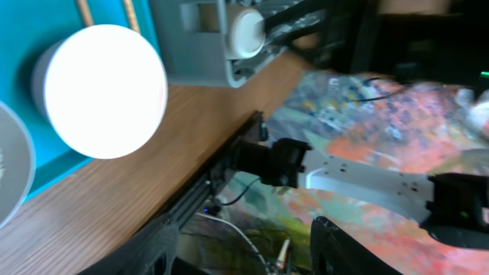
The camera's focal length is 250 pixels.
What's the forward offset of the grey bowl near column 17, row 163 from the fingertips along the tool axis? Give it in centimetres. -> 8
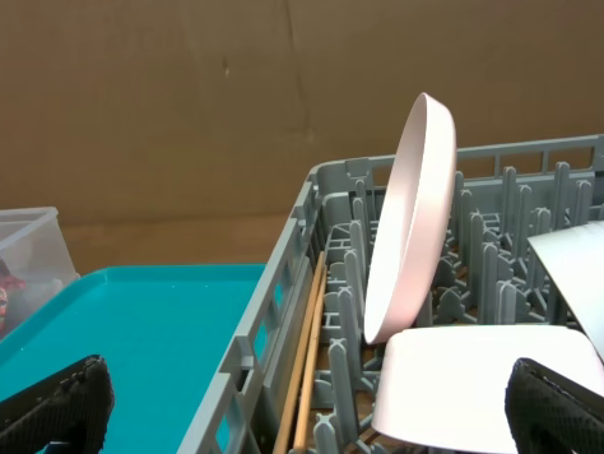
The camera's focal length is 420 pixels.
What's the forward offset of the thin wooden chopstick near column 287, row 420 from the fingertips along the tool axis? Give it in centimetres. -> 13
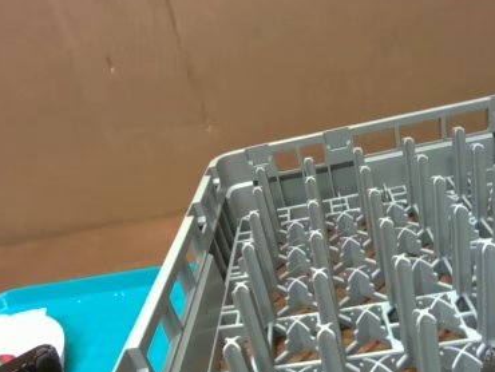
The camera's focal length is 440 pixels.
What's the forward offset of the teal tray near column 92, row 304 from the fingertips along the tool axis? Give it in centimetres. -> 32
